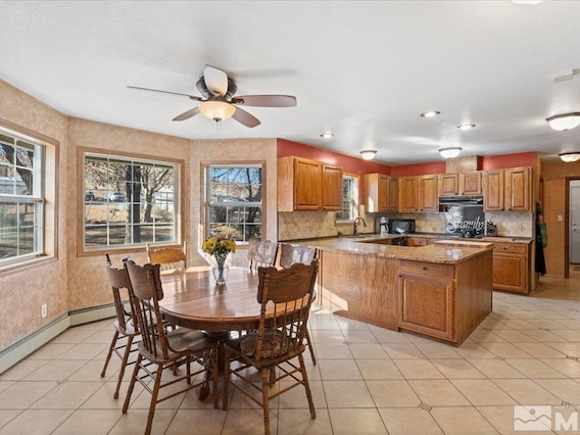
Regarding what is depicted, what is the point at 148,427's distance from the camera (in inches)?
72.3

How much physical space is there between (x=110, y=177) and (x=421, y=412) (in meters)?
4.18

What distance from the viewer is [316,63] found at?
233 centimetres

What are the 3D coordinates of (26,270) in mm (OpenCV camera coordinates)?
(-2506, 499, 2982)

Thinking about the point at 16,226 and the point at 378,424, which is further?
the point at 16,226

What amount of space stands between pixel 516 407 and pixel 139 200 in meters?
4.50

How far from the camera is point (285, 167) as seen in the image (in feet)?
14.7

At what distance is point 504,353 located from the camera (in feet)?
9.67

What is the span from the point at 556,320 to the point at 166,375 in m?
4.52

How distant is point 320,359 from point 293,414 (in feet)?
2.62

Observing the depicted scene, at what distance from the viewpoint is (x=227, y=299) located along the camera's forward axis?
2196mm

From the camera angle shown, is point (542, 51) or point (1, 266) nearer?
point (542, 51)

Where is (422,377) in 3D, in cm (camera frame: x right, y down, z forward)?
(108, 131, 254)

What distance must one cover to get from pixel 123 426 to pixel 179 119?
7.84ft

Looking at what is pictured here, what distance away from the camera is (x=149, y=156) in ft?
13.9

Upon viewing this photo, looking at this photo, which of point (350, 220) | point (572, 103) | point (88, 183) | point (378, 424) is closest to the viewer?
point (378, 424)

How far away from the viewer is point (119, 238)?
13.6 feet

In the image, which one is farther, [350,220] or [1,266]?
[350,220]

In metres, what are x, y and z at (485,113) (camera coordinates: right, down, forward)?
(2.15, -1.14, 3.40)

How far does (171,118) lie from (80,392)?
283cm

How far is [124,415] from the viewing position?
209 centimetres

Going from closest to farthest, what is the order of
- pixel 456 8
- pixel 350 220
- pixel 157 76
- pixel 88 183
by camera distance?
pixel 456 8 → pixel 157 76 → pixel 88 183 → pixel 350 220

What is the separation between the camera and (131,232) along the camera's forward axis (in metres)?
4.24
